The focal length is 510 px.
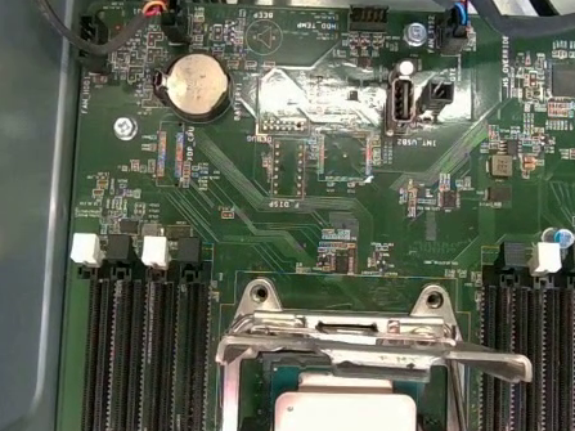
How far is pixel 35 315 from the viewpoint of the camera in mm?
154

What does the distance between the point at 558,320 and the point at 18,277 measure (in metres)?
0.16

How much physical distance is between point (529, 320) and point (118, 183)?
0.14 m

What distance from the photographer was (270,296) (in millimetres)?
163

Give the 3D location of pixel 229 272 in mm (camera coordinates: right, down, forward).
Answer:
(-18, 18, 165)

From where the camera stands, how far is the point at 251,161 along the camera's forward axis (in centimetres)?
16.8

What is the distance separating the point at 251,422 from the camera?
145 mm

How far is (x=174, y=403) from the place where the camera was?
0.526 ft

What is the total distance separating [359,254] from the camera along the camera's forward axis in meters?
0.16

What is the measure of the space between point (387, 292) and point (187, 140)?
8.2cm

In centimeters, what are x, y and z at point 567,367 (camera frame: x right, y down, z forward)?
(8.7, 4.7, 15.3)

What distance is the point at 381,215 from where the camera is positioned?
0.539 feet

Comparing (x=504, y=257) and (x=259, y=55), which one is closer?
(x=504, y=257)

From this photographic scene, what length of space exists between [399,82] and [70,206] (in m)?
0.11

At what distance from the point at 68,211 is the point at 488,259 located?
137 mm

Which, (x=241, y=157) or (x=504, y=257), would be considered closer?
(x=504, y=257)

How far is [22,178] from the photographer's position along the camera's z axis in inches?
5.72

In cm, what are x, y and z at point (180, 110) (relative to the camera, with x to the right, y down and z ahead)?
(-3.4, -3.4, 16.6)

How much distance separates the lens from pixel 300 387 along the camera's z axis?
153mm

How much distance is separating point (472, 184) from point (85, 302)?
130 mm
